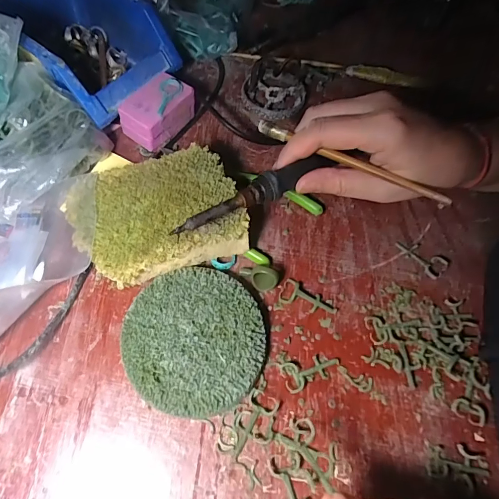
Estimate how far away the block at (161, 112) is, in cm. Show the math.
Opposite edges: (130, 139), (186, 83)
Physical size parallel to the image plane ~ 8.1 cm
Size in the image = sqrt((186 - 130)**2 + (139 - 83)**2) = 79 px
Focal length ~ 370 px
Distance from the camera = focal length * physical size / size in the image = 370 * 8.1 / 79 = 37.9 cm
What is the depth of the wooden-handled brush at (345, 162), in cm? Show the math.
Opposite edges: (257, 125), (451, 204)
Physical size parallel to the image plane ~ 15.0 cm
Size in the image = sqrt((451 - 257)**2 + (204 - 125)**2) = 209 px
Distance from the camera = focal length * physical size / size in the image = 370 * 15.0 / 209 = 26.6 cm
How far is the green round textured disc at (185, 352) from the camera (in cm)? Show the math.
Opposite edges: (194, 266), (193, 419)
Physical size parallel to the image plane ~ 11.5 cm
Size in the image = sqrt((194 - 193)**2 + (419 - 266)**2) = 153 px
Distance from the camera = focal length * physical size / size in the image = 370 * 11.5 / 153 = 27.8 cm
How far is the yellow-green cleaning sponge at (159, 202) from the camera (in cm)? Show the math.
Opposite edges: (72, 237), (235, 191)
Physical size parallel to the image plane ~ 14.3 cm
Size in the image = sqrt((235 - 72)**2 + (237 - 191)**2) = 169 px
Distance from the camera = focal length * physical size / size in the image = 370 * 14.3 / 169 = 31.3 cm
